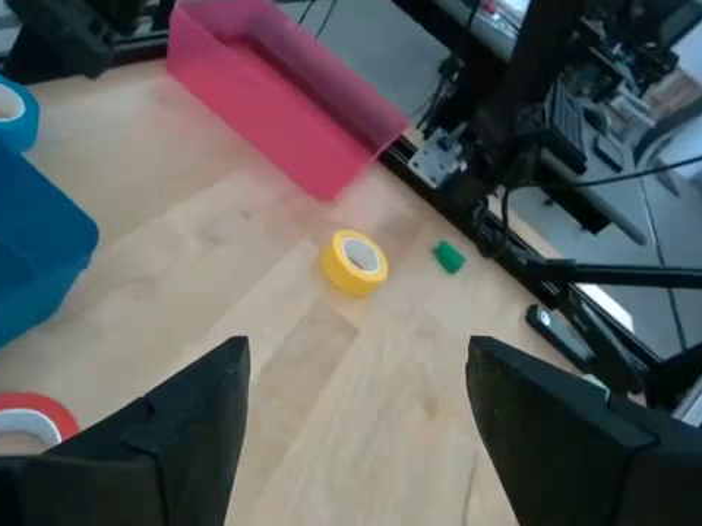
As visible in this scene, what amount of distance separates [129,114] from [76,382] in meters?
0.265

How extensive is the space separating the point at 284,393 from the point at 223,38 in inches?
17.87

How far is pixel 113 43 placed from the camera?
26.4cm

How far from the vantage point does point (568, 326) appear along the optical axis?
2.044 feet

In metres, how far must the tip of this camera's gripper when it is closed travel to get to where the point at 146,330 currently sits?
0.238

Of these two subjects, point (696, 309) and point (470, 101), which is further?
point (696, 309)

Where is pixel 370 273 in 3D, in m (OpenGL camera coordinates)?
(0.017, -0.010, -0.436)

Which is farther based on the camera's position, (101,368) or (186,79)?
(186,79)

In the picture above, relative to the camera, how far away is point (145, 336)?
300mm

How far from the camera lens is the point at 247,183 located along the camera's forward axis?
0.455 meters

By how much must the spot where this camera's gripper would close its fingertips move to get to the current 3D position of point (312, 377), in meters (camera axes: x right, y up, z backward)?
(-0.031, -0.067, -0.248)

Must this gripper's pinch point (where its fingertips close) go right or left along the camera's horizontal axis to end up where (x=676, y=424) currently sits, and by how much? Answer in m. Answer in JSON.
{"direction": "right", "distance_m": 0.044}

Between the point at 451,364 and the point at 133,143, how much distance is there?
1.166 ft

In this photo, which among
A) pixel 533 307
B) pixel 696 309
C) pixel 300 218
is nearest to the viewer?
pixel 300 218

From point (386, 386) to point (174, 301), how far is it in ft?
0.607

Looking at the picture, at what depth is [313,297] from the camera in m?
0.411

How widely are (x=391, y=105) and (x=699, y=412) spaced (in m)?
0.523

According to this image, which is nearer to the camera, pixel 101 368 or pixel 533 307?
pixel 101 368

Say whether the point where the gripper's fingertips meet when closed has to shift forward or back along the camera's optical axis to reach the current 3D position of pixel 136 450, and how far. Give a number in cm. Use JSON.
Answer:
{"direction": "back", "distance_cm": 5.3}

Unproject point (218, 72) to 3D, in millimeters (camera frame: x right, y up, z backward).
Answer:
(-134, 192, -468)

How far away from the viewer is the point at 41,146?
13.52 inches

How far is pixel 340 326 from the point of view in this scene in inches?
16.09

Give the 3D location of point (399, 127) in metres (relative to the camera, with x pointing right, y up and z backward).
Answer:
(0.061, 0.171, -0.609)

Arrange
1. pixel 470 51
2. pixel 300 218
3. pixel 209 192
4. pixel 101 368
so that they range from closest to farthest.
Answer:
pixel 101 368 → pixel 209 192 → pixel 300 218 → pixel 470 51

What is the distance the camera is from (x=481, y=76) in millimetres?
868

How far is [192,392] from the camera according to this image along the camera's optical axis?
0.244 feet

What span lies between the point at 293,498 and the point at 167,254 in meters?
0.194
